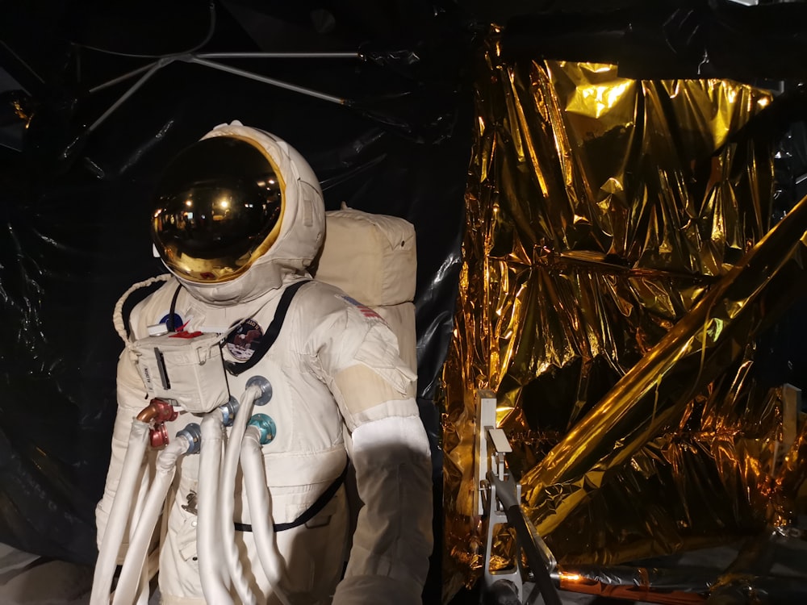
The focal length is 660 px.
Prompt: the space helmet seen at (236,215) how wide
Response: 0.36 metres

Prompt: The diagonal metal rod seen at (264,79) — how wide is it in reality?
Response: 0.02 metres

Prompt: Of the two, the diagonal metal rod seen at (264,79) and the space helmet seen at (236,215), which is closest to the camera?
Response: the space helmet

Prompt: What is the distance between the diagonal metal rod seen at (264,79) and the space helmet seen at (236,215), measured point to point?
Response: 0.80 metres

